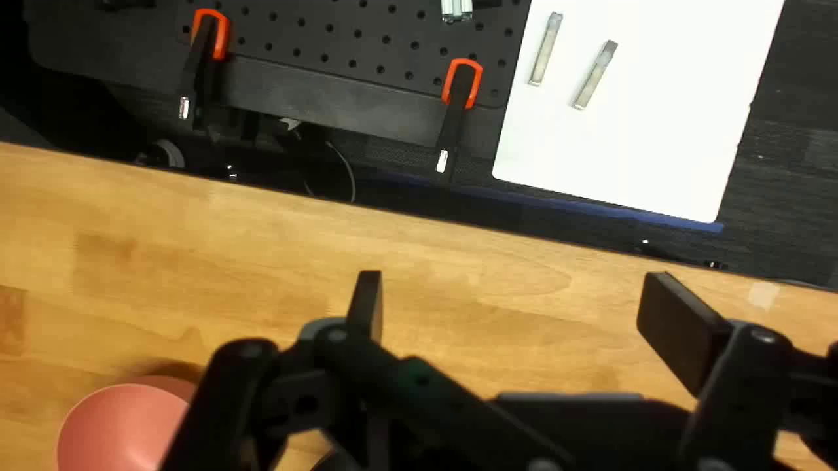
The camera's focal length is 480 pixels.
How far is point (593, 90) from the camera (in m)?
0.423
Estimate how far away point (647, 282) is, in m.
0.156
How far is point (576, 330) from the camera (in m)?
0.464
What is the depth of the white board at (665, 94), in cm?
42.3
